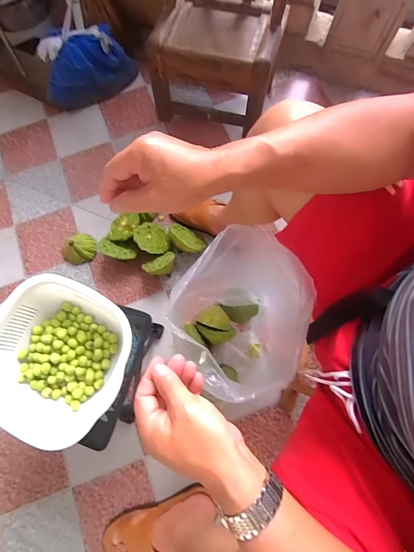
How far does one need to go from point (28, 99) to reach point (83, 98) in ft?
0.768

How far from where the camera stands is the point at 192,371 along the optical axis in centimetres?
33.4

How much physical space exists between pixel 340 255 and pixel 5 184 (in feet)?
3.399

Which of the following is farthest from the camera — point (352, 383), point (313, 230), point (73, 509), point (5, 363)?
point (73, 509)

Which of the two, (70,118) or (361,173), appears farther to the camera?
(70,118)

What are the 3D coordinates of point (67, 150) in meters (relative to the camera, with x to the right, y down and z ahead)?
(-0.478, -0.430, 0.952)

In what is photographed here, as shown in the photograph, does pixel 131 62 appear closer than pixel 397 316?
No

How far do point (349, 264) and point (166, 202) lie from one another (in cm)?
28.5

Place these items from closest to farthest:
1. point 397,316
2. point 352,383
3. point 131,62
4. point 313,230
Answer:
point 397,316, point 352,383, point 313,230, point 131,62

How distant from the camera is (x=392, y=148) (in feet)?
1.008

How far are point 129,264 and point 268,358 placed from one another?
47.7 cm

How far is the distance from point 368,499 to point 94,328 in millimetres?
506

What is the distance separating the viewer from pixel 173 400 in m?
0.285

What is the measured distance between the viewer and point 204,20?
80.8 cm

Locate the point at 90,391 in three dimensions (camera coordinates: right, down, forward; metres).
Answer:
(-0.229, 0.226, 0.552)

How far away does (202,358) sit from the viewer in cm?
44.4

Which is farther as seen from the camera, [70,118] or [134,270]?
[70,118]

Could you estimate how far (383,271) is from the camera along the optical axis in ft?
1.325

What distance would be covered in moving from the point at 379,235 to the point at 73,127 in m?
1.016

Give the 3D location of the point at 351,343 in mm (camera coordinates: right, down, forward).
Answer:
(181, 85, 372)

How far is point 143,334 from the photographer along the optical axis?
585mm

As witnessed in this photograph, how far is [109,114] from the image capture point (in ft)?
3.215

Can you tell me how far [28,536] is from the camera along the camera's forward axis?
2.141ft
